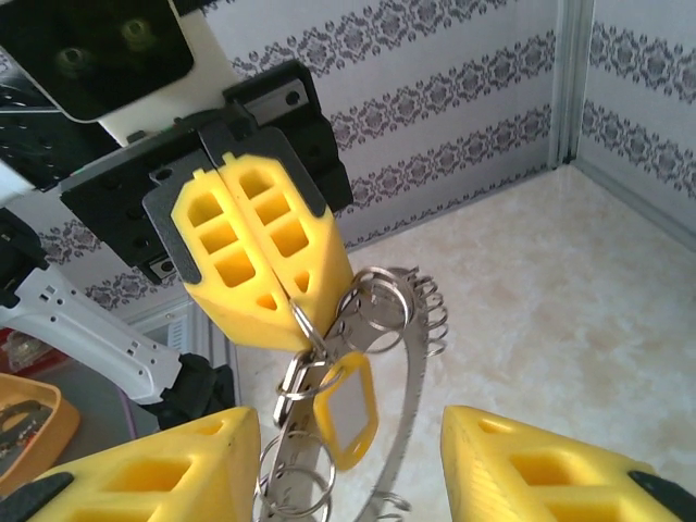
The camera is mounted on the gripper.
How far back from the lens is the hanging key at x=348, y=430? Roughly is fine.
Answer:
5 inches
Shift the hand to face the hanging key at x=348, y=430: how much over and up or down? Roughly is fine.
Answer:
left: 0 inches; down: 1 inch
